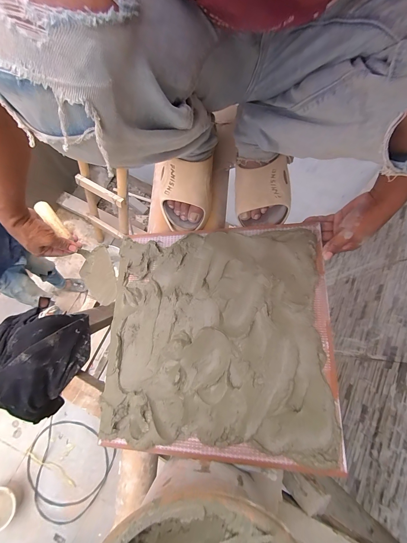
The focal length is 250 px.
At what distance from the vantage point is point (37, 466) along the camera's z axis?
5.681 ft

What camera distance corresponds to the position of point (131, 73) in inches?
6.00

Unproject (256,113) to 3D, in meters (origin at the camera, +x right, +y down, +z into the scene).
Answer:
(0.081, -0.239, 0.378)

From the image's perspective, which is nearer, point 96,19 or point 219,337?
point 96,19

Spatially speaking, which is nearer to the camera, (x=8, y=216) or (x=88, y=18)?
(x=88, y=18)

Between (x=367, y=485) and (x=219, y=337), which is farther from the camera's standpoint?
(x=367, y=485)

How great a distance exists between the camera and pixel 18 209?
424 mm

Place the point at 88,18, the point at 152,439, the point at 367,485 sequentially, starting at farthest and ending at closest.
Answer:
the point at 367,485 > the point at 152,439 > the point at 88,18

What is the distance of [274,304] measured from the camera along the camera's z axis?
430 mm

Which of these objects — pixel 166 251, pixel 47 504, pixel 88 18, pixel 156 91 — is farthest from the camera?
pixel 47 504

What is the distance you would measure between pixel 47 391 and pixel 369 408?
2.955 feet

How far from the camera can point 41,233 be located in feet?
1.518

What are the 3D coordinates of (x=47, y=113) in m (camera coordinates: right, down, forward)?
(-0.100, -0.101, 0.160)

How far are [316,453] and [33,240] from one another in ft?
1.917

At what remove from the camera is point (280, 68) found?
11.86 inches

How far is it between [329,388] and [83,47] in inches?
18.34

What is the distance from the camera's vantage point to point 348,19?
22.5 centimetres

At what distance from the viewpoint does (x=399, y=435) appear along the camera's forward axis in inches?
25.64

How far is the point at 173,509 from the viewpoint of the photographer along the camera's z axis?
0.891 feet

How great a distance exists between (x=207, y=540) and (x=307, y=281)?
1.432 feet

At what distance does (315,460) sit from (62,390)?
0.517 m

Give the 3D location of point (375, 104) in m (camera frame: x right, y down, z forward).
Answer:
(0.157, -0.152, 0.228)

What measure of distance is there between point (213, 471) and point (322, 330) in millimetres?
269
